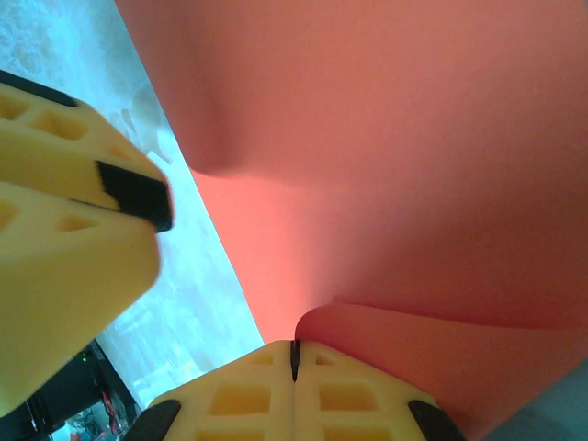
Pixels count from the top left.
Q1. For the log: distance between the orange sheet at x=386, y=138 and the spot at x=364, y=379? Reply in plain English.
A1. My estimate is 4.6 cm.

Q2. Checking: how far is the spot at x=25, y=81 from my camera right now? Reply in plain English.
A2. About 9.2 cm.

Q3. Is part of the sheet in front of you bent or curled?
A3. Yes, it is.

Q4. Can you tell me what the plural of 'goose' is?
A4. The plural of 'goose' is 'geese'.

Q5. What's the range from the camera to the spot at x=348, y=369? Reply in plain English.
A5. The spot at x=348, y=369 sits about 7.4 cm away.

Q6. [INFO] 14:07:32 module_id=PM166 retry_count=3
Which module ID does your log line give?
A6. The module ID in the log line is PM166.

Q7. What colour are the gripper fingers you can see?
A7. The gripper fingers are yellow with black parts.

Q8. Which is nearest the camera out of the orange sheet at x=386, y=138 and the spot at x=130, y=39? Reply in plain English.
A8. I'd say the orange sheet at x=386, y=138.

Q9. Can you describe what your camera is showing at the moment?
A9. A large reddish-orange sheet with a curled edge lies over a pale, shiny surface, with yellow gripper fingers at the left and bottom of the view.

